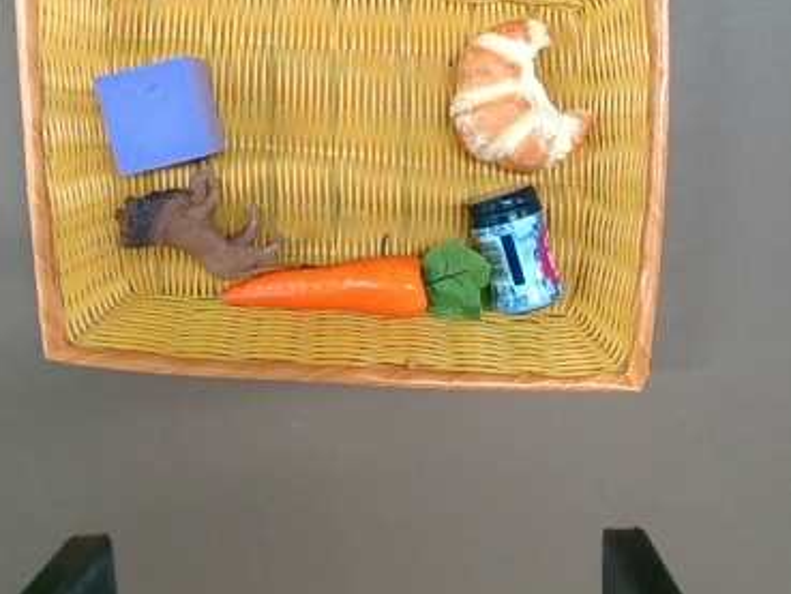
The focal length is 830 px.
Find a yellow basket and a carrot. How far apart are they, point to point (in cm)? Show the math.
Yellow basket: at (333, 24), depth ≈ 55.8 cm
Carrot: at (380, 286), depth ≈ 55.5 cm
Difference across the image ≈ 17.9 cm
Depth difference = 55.8 − 55.5 = 0.3 cm
Distance = √(difference across the image² + depth difference²) = √(17.9² + 0.3²) = 17.9 cm
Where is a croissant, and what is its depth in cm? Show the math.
Location: (509, 125)
Edges: (477, 36), (549, 165)
Apparent size = √((549 − 477)² + (165 − 36)²) = 148 px
Physical size ≈ 9.5 cm
Depth = focal length × physical size / apparent size = 830 × 9.5 / 148 = 53.3 cm
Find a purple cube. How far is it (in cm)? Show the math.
Location: (161, 114)
Edges: (148, 66), (173, 163)
Apparent size = √((173 − 148)² + (163 − 66)²) = 100 px
Physical size ≈ 6.1 cm
Depth = focal length × physical size / apparent size = 830 × 6.1 / 100 = 50.6 cm
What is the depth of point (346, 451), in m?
0.61
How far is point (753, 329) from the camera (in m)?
0.59
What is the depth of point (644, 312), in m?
0.53
